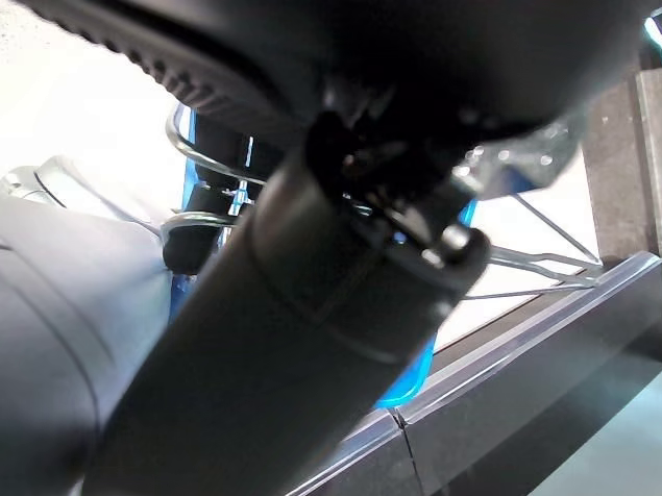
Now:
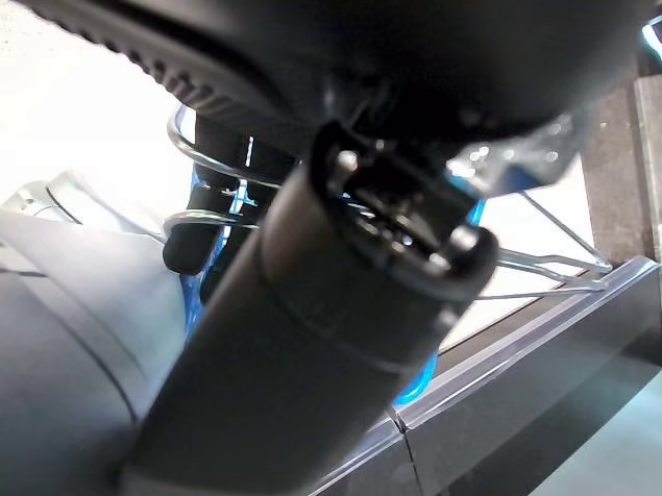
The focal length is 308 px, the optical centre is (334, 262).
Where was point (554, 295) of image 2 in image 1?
[553, 292]
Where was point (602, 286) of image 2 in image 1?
[604, 281]
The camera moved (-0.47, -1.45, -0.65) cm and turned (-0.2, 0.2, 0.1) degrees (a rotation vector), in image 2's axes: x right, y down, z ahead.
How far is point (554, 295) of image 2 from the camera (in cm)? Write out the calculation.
Same point in image 1: (553, 292)
Lens distortion: small
With the camera's turn undone = (553, 292) rotated by (0.2, -0.2, -0.1) degrees = (551, 290)
Parallax in y = 290 - 295 = -5 px, too small to triangulate
Estimated depth ≈ 69.1 cm
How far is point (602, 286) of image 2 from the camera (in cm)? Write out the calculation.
Same point in image 1: (604, 281)
Lens distortion: small
With the camera's turn undone = (604, 281) rotated by (0.2, -0.2, -0.1) degrees = (602, 279)
Parallax in y = 279 - 286 = -7 px, too small to triangulate
Estimated depth ≈ 67.9 cm
